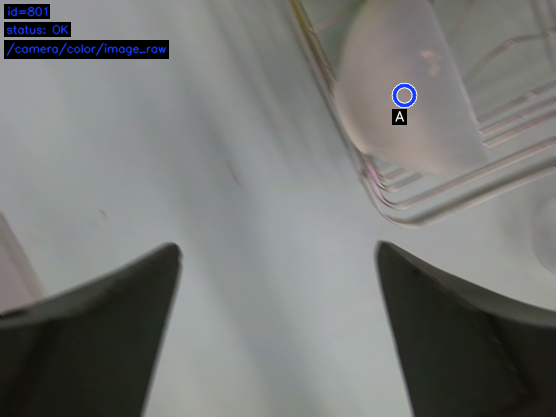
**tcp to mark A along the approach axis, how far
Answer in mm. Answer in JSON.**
{"result_mm": 60}

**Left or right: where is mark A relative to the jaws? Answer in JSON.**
{"result": "right"}

